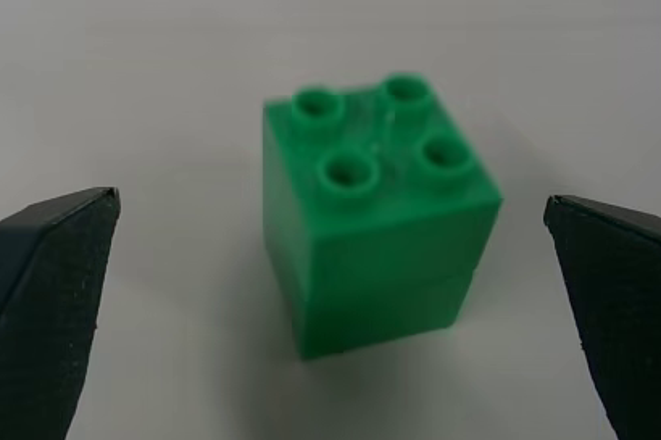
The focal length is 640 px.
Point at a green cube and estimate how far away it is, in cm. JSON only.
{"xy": [374, 207], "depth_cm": 11.0}
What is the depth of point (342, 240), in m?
0.108
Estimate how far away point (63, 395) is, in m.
0.076
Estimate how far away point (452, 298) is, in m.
0.125
